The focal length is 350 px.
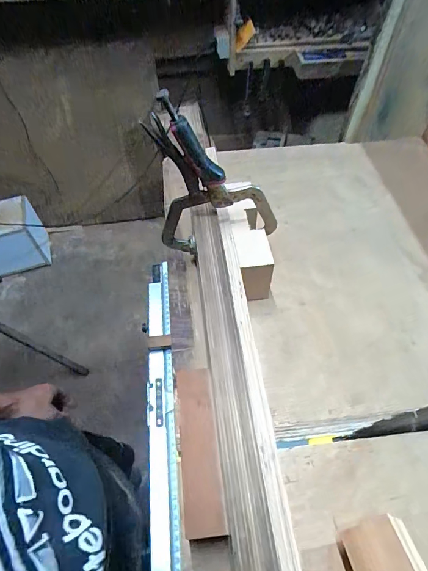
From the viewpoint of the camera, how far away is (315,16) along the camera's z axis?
1.31m

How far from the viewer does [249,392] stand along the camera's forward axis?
0.36 metres

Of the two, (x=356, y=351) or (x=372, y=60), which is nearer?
(x=356, y=351)

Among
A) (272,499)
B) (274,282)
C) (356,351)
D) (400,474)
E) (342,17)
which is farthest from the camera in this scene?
(342,17)

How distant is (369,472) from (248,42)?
4.912 feet

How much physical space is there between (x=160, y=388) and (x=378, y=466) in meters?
0.29

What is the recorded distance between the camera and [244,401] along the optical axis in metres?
0.36

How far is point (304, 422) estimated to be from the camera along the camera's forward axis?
44.6 centimetres

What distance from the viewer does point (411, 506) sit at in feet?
1.29

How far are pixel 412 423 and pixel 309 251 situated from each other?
0.922 feet

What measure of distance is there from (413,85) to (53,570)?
173.5 centimetres

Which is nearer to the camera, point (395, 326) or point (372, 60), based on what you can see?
point (395, 326)

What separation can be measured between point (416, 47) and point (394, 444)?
4.767ft

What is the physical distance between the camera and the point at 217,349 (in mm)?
392

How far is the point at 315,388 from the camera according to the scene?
0.46 meters

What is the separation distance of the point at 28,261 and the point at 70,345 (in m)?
0.46

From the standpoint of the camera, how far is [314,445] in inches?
16.94

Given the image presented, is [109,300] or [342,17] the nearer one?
[342,17]

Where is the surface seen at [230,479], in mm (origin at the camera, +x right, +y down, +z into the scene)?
(15, 181, 333)

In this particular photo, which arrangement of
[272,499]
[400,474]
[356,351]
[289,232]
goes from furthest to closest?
[289,232] > [356,351] > [400,474] > [272,499]

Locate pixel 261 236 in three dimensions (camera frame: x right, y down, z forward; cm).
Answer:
(6.8, -7.1, 51.3)

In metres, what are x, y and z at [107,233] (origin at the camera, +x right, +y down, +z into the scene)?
(-0.576, -0.281, 1.906)

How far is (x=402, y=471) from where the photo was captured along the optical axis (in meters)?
0.41
